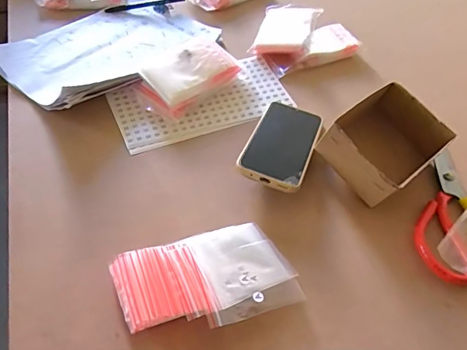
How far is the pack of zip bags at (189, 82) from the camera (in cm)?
60.4
